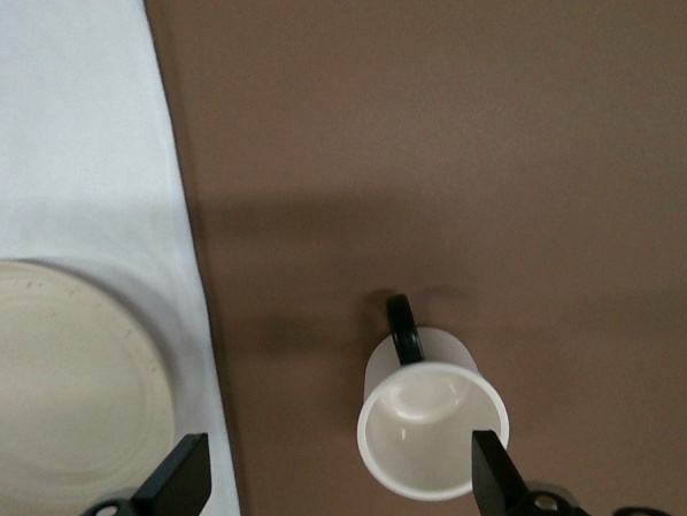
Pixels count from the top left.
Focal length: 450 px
fingertips to the gray plate at pixel column 69, row 379 along approach axis ... 18.6 centimetres
the mug at pixel column 431, row 425 axial distance ahead of gripper ... 18.6 centimetres
required lateral move for the gray plate at pixel column 69, row 379 ... left
